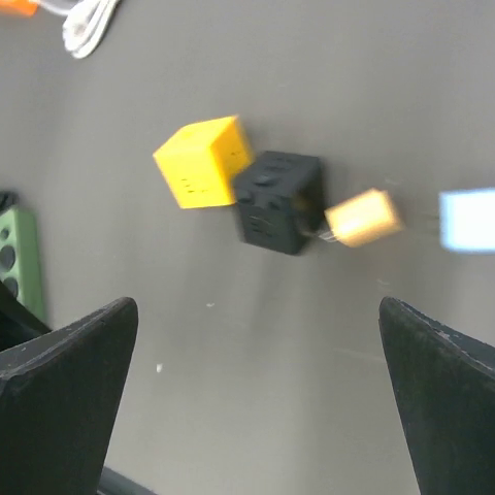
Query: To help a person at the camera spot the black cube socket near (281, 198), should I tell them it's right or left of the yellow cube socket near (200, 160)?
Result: Right.
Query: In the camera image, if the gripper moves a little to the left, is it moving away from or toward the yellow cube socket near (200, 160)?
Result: Toward.
